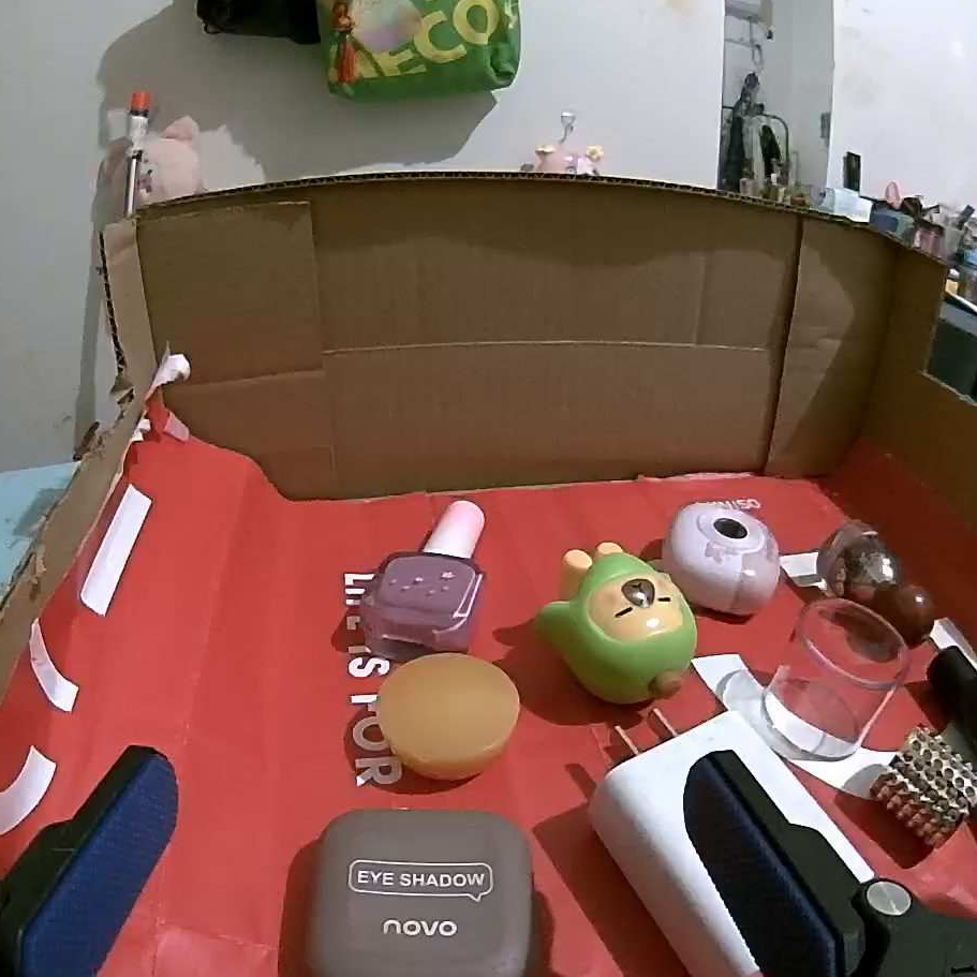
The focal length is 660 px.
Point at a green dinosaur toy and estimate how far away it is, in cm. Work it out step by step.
Location: (620, 625)
Opposite edges: (561, 592), (686, 668)
Size in the image = √((686 - 561)² + (668 - 592)²) = 146 px
Real size ≈ 4.1 cm
Depth = focal length × real size / size in the image = 660 × 4.1 / 146 = 18.5 cm
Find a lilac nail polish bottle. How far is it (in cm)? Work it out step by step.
Location: (417, 606)
Opposite edges: (378, 568), (478, 590)
Size in the image = √((478 - 378)² + (590 - 568)²) = 102 px
Real size ≈ 3.3 cm
Depth = focal length × real size / size in the image = 660 × 3.3 / 102 = 21.4 cm
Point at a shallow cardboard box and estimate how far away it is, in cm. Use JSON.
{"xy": [429, 330], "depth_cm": 25.0}
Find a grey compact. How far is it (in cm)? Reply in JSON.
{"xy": [423, 901], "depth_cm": 12.2}
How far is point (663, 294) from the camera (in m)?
0.25
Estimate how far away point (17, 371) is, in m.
1.13
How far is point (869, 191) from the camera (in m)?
1.07
